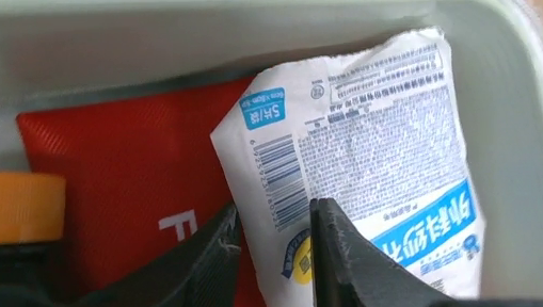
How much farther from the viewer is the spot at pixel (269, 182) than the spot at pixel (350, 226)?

2.0 cm

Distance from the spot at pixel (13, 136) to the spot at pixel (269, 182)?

7.4 cm

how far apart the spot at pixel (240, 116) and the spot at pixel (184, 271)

6.1 cm

